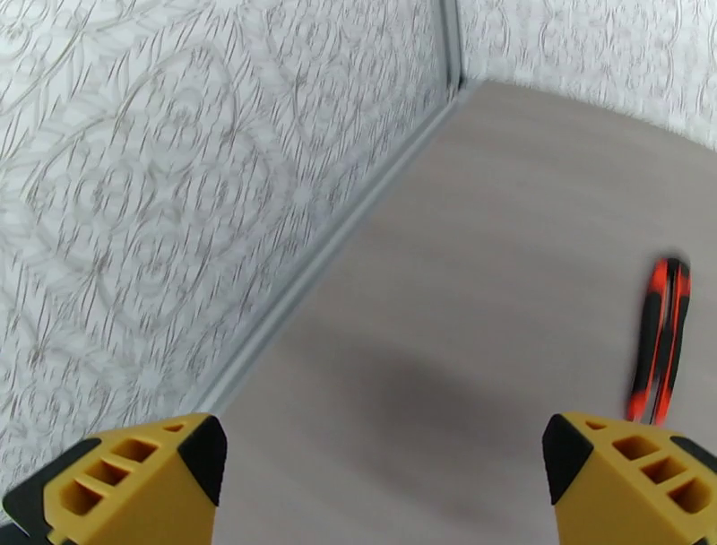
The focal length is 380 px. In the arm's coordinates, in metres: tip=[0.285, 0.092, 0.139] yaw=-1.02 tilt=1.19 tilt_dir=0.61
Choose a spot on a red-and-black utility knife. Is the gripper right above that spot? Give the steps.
Red-and-black utility knife: at (666, 305)
Spot straight below the gripper: (411, 489)
Offset right in the picture ~ 0.203 m
Offset up in the picture ~ 0.092 m
Picture right, in the arm's axes = (cos(yaw), sin(yaw)) = (cos(-1.02), sin(-1.02)) = (0.523, -0.852)
Picture up, in the arm's axes = (-sin(yaw), cos(yaw)) = (0.852, 0.523)
Move = offset right * picture right + offset up * picture up = 0.203 * (0.523, -0.852) + 0.092 * (0.852, 0.523) = (0.185, -0.125) m
New position = tip + move = (0.285, 0.092) + (0.185, -0.125) = (0.470, -0.033) m
Distance to move = sqrt(0.185**2 + (-0.125)**2) = 0.223 m
Lined up (within 0.02 m)? 0.223 >= 0.02, so no
